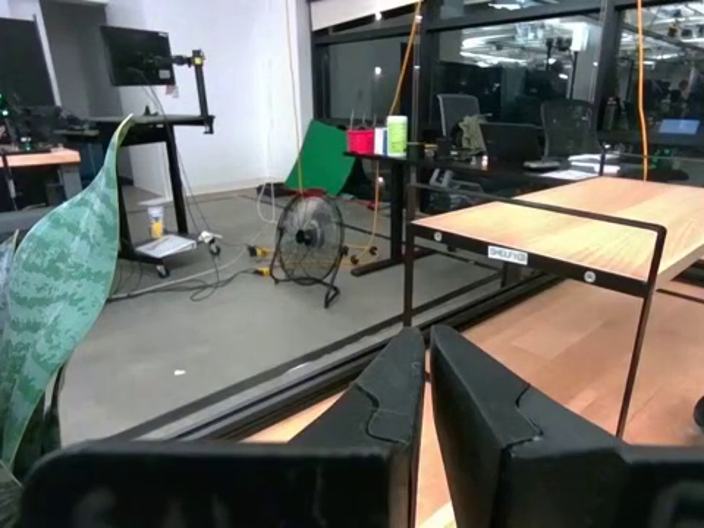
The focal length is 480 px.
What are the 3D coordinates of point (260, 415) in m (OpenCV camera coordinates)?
(-0.073, 0.121, 0.382)

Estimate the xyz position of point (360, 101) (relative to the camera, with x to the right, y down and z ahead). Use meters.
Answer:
(0.079, -1.501, 4.414)

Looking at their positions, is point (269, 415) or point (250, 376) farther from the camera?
point (250, 376)

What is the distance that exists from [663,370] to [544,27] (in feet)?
11.766

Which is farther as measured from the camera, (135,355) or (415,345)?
(135,355)

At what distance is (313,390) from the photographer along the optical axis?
411 millimetres

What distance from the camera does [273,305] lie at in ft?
9.444

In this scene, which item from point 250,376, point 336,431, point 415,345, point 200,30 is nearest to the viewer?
point 336,431

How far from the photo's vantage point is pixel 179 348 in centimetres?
240.7

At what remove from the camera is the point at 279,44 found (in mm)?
4542

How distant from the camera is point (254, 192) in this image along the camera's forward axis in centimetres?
500.2

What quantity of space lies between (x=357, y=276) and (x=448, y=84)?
1784mm

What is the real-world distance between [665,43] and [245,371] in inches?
134.35

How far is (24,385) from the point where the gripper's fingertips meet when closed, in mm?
156

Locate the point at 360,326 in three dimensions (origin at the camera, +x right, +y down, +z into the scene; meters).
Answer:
(0.046, 0.338, 2.582)

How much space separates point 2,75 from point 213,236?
5.276 ft

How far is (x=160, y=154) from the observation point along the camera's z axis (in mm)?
4617

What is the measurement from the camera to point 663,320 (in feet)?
1.817

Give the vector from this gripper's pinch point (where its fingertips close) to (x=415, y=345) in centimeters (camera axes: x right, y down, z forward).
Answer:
(-0.4, -0.4, -1.6)

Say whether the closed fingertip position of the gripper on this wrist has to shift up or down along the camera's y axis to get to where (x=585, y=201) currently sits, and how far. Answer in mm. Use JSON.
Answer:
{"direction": "up", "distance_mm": 86}

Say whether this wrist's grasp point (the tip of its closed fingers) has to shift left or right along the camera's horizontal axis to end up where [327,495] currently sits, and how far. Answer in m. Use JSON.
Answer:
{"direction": "left", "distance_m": 0.018}

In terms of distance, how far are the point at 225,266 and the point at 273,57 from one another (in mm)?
2212

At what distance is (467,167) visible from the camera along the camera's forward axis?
236.2 cm

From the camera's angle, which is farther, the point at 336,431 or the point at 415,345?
the point at 415,345

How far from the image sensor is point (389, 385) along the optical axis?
0.074m

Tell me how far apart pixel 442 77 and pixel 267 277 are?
214.5cm

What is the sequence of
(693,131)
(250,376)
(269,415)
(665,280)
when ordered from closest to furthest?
1. (665,280)
2. (269,415)
3. (250,376)
4. (693,131)
